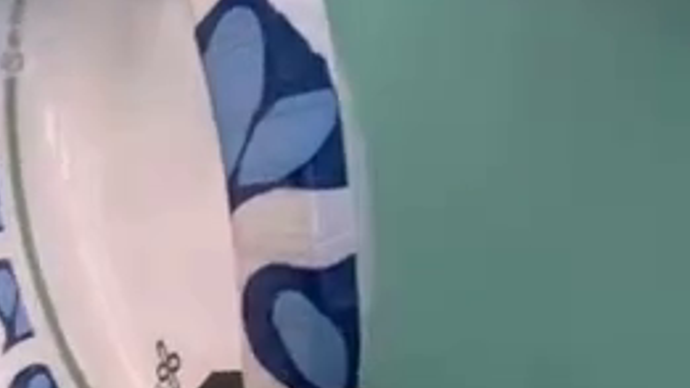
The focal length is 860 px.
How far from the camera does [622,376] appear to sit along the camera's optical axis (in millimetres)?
277

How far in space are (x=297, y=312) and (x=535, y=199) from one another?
0.257 m

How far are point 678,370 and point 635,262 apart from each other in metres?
0.040

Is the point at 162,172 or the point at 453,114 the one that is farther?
the point at 453,114

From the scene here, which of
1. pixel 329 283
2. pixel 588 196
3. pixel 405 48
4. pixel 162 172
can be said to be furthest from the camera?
pixel 405 48

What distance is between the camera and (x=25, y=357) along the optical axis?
18.2cm

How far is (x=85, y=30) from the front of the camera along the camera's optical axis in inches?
7.30

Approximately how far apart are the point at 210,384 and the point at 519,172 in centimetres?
25.5

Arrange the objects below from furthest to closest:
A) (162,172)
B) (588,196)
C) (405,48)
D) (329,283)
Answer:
(405,48) → (588,196) → (162,172) → (329,283)

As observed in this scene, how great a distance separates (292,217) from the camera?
0.266 ft

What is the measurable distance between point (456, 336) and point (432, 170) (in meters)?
0.077

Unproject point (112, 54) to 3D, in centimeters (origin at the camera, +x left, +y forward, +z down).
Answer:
(5.0, 18.2, -3.0)

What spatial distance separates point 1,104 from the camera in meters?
0.195

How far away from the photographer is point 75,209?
0.620ft

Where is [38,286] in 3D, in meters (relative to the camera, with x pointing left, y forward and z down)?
(0.070, 0.187, 0.021)

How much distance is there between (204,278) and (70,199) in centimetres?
5.0

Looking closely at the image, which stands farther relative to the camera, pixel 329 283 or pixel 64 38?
pixel 64 38

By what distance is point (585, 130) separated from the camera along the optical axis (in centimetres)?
33.4

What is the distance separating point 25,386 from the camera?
180 millimetres

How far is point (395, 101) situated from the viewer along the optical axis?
39.1 cm

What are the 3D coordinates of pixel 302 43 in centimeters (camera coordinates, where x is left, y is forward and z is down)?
(0.4, 8.2, -1.4)

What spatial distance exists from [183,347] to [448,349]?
166mm
